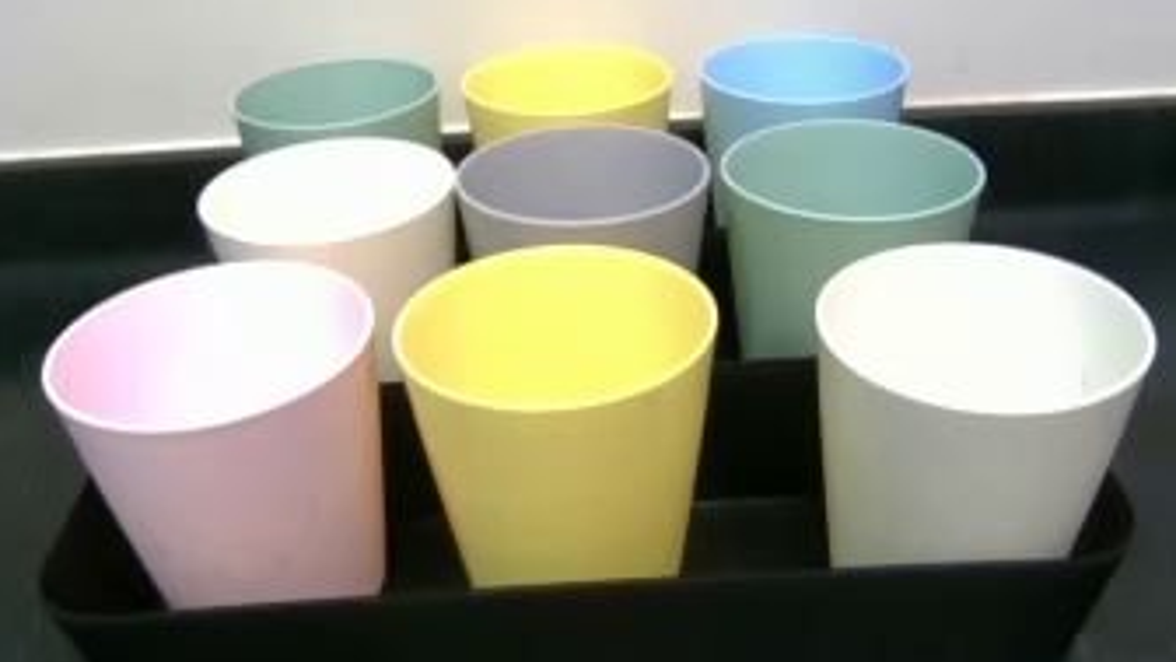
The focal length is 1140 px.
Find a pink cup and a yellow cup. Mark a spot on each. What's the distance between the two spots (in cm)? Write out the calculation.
Pink cup: pixel (208, 376), depth ≈ 30.0 cm
Yellow cup: pixel (551, 338), depth ≈ 30.3 cm
Difference in the image plane ≈ 9.1 cm
Depth difference = 30.3 - 30.0 = 0.3 cm
Distance = √(difference in the image plane² + depth difference²) = √(9.1² + 0.3²) = 9.1 cm
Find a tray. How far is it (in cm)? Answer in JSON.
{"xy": [761, 618], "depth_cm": 27.1}
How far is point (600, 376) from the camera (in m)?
0.305
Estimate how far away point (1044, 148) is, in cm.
50.3
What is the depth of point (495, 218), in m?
0.332
